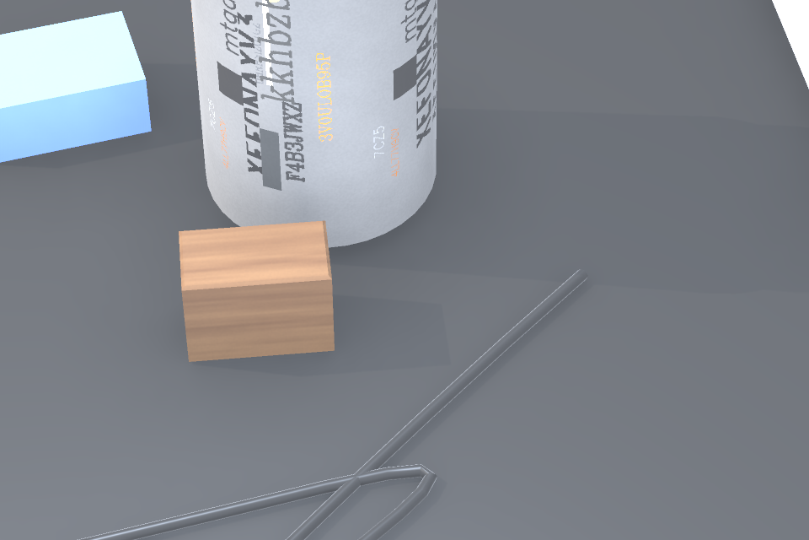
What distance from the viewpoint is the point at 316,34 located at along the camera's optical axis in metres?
0.64

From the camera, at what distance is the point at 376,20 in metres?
0.64

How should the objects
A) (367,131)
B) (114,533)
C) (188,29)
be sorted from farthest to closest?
(188,29), (367,131), (114,533)

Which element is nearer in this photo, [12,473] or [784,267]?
[12,473]

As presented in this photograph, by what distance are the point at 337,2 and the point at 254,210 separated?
8.6 centimetres

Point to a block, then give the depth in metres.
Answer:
(256, 290), 0.652 metres

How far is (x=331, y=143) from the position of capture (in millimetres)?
665

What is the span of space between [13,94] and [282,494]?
0.17 metres

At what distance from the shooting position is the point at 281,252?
658 millimetres

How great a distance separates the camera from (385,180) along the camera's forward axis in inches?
26.88

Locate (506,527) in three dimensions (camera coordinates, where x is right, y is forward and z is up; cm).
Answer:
(2.7, 62.9, -6.8)

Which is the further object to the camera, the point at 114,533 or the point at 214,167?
the point at 214,167

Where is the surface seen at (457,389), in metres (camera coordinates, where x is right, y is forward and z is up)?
(0.015, 0.659, -0.033)

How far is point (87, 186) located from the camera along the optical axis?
0.72 meters

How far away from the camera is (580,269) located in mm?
691

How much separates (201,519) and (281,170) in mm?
106

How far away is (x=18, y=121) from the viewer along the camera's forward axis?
72.0cm

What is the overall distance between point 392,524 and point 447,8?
8.58 inches
